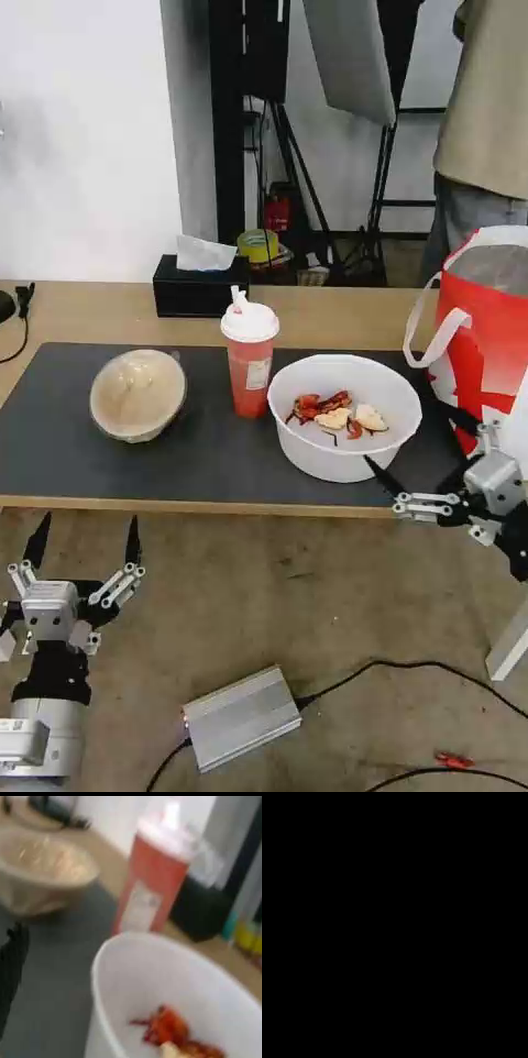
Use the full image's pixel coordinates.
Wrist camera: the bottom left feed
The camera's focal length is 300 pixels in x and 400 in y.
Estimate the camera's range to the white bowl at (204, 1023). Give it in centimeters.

The camera is 40.7 centimeters from the white bowl at (204, 1023).

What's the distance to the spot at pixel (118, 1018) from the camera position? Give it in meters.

Maybe 0.394 meters.

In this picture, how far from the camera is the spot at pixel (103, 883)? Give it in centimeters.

Maybe 78.0 centimeters.

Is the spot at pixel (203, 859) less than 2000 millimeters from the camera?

yes

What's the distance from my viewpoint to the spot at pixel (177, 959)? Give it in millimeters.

Looks like 406 millimeters.

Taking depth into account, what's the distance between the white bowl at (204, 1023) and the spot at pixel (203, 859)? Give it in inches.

They're about 15.8 inches apart.

